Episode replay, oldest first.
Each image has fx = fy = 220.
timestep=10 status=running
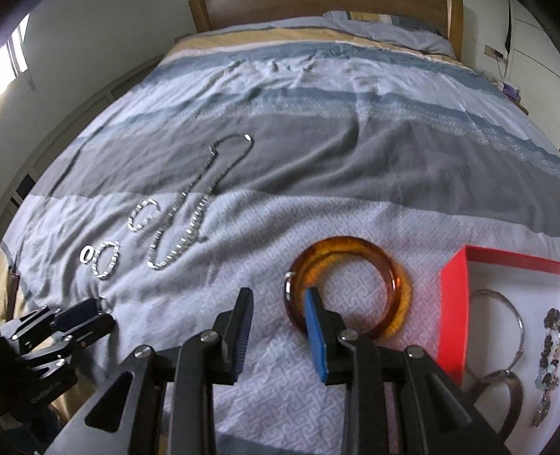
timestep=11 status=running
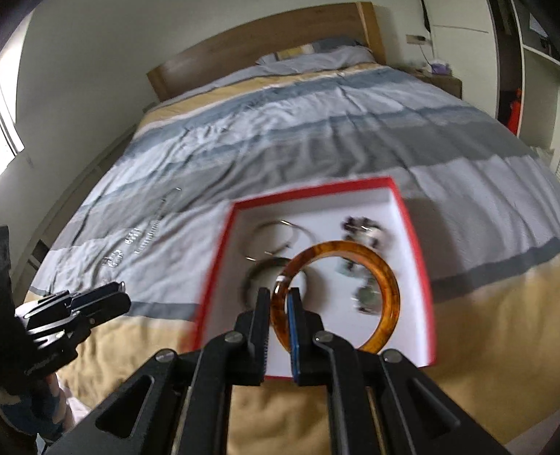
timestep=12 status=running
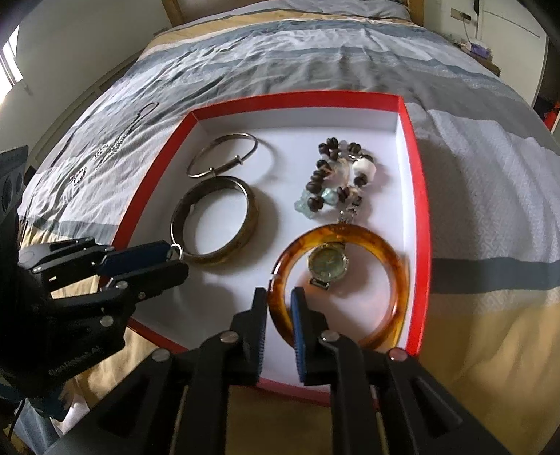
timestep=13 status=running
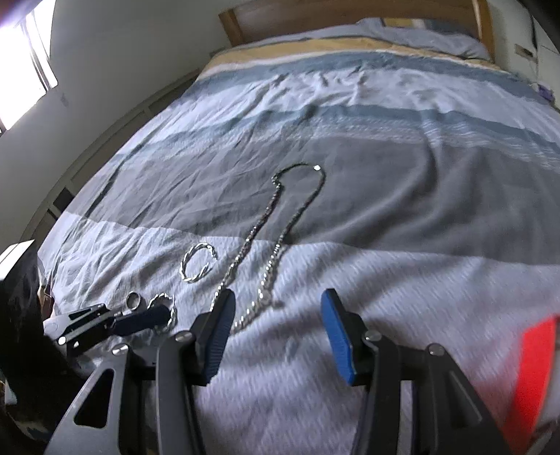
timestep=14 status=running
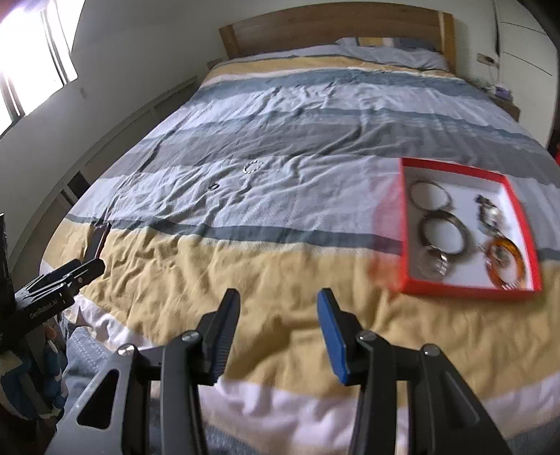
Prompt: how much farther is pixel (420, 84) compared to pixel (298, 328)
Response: The additional distance from the camera to pixel (420, 84), beyond pixel (298, 328), is 18.0 inches.

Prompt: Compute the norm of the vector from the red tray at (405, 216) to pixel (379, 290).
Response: The direct distance between the red tray at (405, 216) and pixel (379, 290) works out to 3.6 inches.

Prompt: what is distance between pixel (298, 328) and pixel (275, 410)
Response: The distance separating pixel (298, 328) and pixel (275, 410) is roughly 3.5 inches.

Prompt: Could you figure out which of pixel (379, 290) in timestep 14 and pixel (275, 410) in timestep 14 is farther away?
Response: Depth comparison of pixel (379, 290) in timestep 14 and pixel (275, 410) in timestep 14: the farther is pixel (379, 290) in timestep 14.

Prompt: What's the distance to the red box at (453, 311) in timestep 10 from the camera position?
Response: The camera sees the red box at (453, 311) in timestep 10 at a depth of 3.7 inches.

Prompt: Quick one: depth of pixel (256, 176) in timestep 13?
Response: From the lens, pixel (256, 176) in timestep 13 is about 9.4 inches away.

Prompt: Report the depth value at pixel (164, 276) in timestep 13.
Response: Pixel (164, 276) in timestep 13 has a depth from the camera of 7.3 inches.

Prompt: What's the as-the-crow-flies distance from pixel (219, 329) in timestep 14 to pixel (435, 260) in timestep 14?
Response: Pixel (435, 260) in timestep 14 lies at a distance from pixel (219, 329) in timestep 14 of about 10.0 inches.

